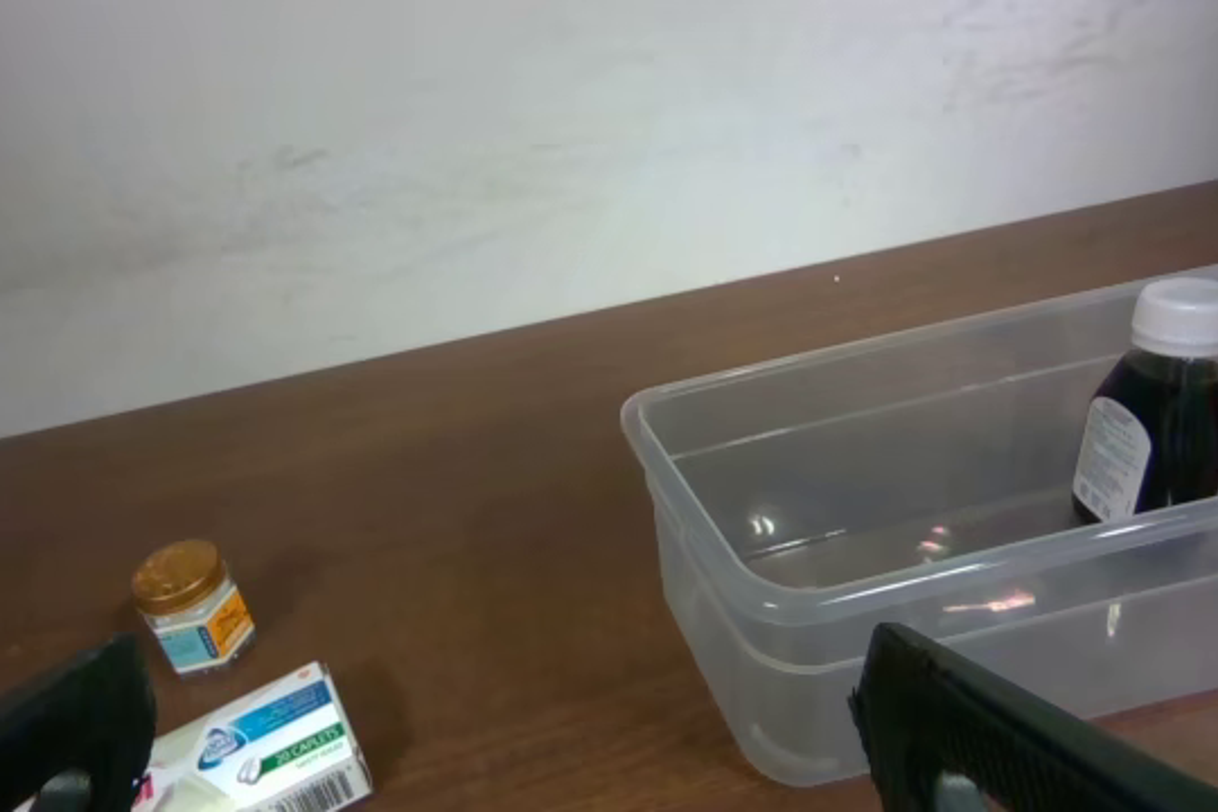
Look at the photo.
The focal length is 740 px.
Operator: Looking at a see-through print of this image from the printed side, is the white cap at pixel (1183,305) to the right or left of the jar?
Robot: Right
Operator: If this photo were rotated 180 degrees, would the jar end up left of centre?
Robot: No
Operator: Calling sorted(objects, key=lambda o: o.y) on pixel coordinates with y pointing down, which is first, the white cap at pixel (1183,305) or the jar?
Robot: The white cap
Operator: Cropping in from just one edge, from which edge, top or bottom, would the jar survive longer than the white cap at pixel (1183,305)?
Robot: Top
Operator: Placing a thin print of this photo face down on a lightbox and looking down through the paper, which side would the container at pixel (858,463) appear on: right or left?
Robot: Left
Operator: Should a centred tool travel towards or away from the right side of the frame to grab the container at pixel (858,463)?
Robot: Towards
